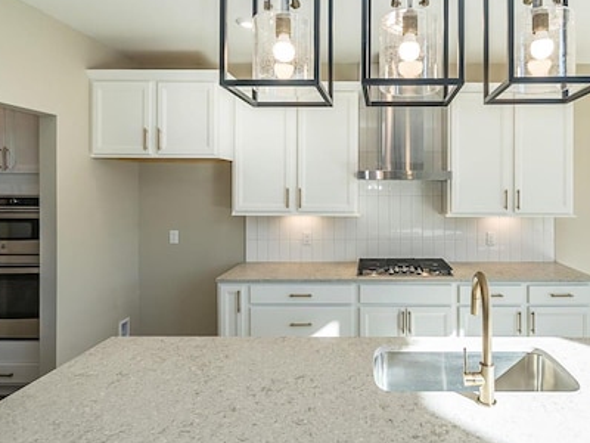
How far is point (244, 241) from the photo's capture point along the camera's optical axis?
3.93m

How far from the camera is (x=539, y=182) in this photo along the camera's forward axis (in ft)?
10.7

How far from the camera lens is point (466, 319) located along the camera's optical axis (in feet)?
10.2

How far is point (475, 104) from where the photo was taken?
329 centimetres

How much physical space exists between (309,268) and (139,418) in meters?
2.47

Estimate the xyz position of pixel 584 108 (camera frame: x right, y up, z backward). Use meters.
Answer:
(2.45, 0.95, -3.54)

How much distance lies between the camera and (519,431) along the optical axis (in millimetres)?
1025

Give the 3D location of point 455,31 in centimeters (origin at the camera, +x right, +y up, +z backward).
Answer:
(105, 124, -280)

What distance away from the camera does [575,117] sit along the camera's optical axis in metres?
3.55

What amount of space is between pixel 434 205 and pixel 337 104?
1.19 metres

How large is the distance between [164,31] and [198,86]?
428mm

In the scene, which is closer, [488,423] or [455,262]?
[488,423]

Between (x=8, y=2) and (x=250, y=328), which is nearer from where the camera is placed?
(x=8, y=2)

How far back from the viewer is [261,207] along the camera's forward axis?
3.54m

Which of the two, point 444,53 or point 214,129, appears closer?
point 444,53

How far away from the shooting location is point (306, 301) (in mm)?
3219

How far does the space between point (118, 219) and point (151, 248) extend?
0.42 metres

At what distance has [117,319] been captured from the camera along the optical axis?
379 cm

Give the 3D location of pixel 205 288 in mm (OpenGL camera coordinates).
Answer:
(-763, -579, -4007)

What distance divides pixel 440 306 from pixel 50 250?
8.73ft

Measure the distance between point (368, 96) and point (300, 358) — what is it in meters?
0.90

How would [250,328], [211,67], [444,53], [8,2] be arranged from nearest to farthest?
[444,53], [8,2], [250,328], [211,67]

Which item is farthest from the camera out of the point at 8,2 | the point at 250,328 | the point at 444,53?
the point at 250,328
